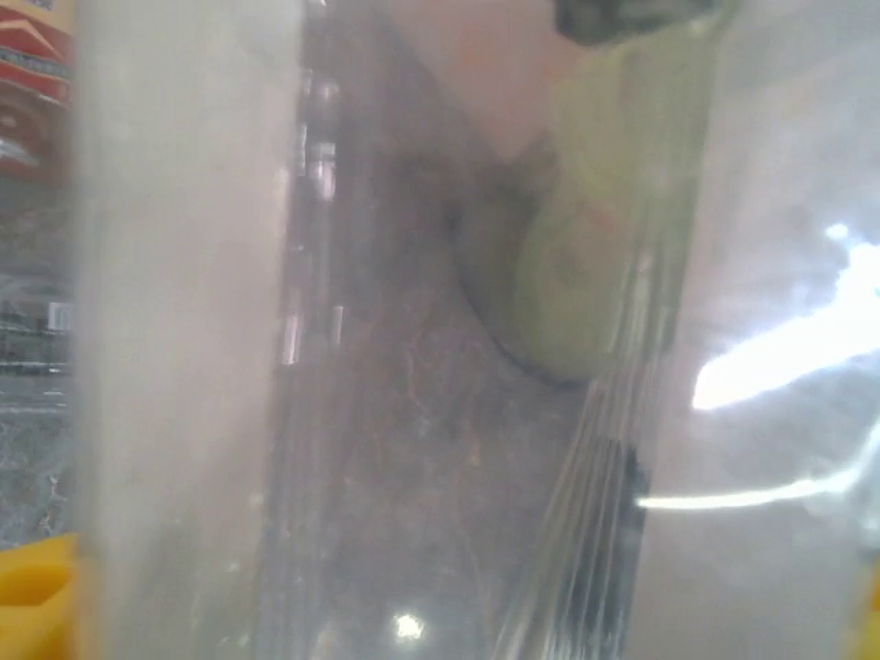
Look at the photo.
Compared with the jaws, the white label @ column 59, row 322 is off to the left.
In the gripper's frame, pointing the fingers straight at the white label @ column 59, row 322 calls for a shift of 17.4 cm left and 3.1 cm down.
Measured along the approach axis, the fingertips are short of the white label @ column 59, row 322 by 15.0 cm.
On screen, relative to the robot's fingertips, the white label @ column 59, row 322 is higher.
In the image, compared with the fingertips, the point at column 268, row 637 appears lower.
